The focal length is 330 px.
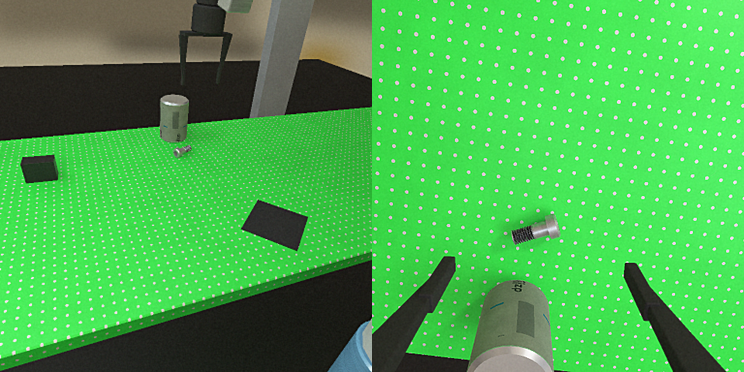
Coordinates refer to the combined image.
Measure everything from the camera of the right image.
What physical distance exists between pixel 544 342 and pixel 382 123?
25.5 centimetres

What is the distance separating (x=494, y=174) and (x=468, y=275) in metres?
0.118

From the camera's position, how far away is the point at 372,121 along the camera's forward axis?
0.313m

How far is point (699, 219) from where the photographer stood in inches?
14.34

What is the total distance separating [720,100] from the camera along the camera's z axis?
334 mm

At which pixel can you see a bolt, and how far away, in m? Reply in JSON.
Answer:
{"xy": [537, 230], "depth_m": 0.333}

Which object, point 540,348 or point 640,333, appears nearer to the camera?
point 540,348

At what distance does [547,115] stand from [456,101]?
0.293 ft

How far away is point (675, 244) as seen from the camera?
37.0 cm

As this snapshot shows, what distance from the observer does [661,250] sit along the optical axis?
37.0cm

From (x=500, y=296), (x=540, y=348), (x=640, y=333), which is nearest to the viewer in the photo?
(x=540, y=348)

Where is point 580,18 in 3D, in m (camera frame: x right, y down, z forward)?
(0.021, -0.153, 0.306)

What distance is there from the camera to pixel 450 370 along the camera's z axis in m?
1.421

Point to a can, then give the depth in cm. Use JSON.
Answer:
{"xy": [513, 331], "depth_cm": 28.1}

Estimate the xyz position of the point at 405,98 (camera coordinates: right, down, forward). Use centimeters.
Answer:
(-14.6, -8.4, 31.1)

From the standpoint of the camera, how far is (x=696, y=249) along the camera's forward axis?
37.3cm

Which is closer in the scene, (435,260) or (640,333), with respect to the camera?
(435,260)

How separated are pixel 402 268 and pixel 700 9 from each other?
393 mm

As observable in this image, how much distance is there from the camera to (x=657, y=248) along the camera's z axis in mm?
369
